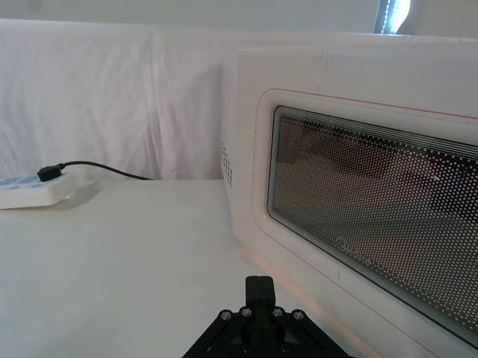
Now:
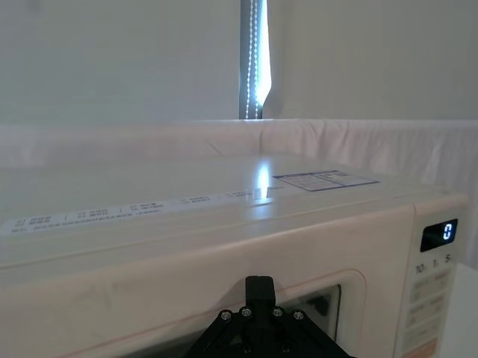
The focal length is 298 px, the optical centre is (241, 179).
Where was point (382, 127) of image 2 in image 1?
out of view
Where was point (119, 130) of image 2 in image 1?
[297, 33]
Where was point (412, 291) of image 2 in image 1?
out of view
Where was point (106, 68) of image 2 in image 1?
out of view
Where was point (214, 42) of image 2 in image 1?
out of view
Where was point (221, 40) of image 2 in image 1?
out of view
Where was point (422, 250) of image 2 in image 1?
out of view
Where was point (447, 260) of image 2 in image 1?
out of view
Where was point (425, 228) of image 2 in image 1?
out of view
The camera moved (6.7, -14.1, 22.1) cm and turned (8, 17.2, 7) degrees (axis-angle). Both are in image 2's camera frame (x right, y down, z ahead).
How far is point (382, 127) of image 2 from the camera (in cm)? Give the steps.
In image 1: out of view, so can't triangulate
Depth ≈ 65.1 cm
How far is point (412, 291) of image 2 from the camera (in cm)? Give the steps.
In image 1: out of view, so can't triangulate
Depth ≈ 25.9 cm
